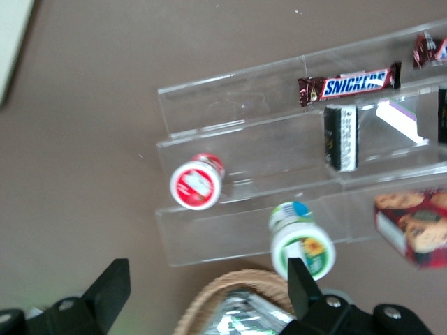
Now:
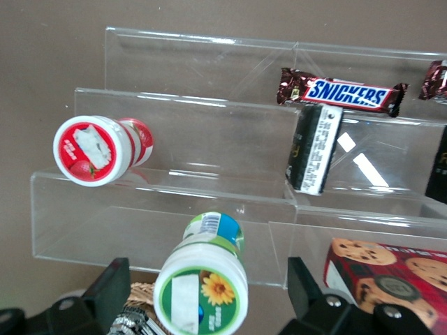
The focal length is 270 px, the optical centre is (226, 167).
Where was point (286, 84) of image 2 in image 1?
[304, 90]
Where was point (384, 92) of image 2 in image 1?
[384, 74]
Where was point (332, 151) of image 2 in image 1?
[356, 135]
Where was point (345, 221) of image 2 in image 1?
[380, 183]
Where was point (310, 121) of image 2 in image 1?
[334, 121]
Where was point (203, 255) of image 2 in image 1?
[297, 229]
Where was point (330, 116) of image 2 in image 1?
[348, 114]
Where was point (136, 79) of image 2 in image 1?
[187, 120]
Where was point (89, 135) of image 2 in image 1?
[192, 176]
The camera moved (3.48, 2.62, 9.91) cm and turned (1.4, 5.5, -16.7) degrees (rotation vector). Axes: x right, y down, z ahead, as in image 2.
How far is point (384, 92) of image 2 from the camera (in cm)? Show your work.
Match in image 1: (384, 74)
Lens distortion: small
Corrected for the turn = (384, 74) rotated by (-1.4, -5.5, 16.7) degrees = (368, 129)
Shift in y = 129 - 92 = 37 px
Pixels from centre = 129 - 167 = -38 px
Depth = (focal length * move down - pixels from centre * move ahead) / shift = (270 * 2.62 - (-38) * 9.91) / 37 = (707.4 - (-376.58)) / 37 = 1083.98 / 37 = 29.3 cm
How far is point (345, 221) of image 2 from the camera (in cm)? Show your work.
Match in image 1: (380, 183)
Lens distortion: small
Corrected for the turn = (380, 183) rotated by (-1.4, -5.5, 16.7) degrees = (337, 227)
Shift in x = 337 - 345 = -8 px, too small to triangulate
Depth by eye: about 22.8 cm
